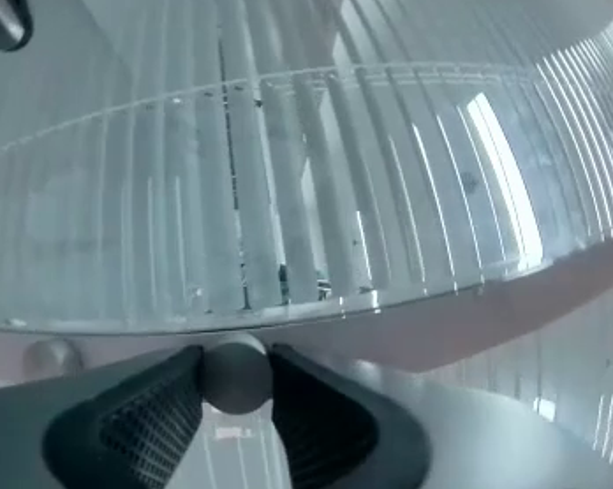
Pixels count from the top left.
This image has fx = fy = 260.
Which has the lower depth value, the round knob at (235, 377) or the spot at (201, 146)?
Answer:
round knob at (235, 377)
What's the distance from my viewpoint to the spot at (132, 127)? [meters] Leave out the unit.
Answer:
0.149
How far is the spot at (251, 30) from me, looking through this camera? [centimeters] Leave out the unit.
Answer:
17.1
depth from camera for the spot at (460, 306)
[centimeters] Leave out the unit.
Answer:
12.6
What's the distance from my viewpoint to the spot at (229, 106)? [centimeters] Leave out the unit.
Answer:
15.8
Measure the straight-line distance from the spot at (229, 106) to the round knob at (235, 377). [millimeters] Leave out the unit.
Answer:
161
